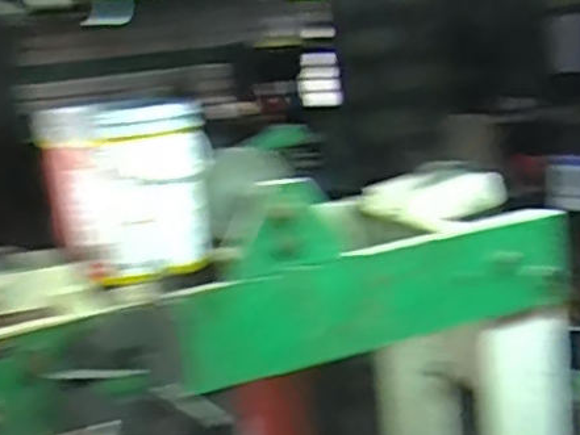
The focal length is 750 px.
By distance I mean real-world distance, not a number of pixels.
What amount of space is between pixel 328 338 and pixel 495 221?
0.999ft

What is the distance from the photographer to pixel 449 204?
1.076 metres

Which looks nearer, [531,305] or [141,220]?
[141,220]

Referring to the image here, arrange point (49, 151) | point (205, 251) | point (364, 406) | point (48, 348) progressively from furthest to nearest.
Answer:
point (364, 406)
point (205, 251)
point (49, 151)
point (48, 348)

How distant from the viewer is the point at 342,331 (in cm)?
93.1

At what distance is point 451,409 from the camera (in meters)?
1.384

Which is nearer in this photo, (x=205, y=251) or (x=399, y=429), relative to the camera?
(x=205, y=251)

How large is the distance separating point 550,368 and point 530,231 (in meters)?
0.216

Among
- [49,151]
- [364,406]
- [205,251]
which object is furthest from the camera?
[364,406]

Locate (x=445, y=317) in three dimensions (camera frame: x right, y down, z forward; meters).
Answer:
(0.196, 0.126, 0.951)

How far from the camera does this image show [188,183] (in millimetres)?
947

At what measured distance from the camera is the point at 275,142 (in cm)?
124.3

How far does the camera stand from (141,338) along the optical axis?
2.554ft

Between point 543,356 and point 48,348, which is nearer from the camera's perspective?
point 48,348

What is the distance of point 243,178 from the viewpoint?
39.96 inches

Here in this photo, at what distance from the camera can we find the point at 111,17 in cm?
50.0

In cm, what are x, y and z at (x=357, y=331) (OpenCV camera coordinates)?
(8.4, 14.3, 93.5)

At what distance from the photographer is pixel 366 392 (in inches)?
54.05

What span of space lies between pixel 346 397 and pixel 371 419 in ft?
0.216

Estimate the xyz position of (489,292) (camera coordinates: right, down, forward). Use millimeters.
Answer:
(264, 99, 995)

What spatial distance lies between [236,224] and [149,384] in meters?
0.211

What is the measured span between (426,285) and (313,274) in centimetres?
14.3

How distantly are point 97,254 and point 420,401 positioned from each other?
73.7 cm
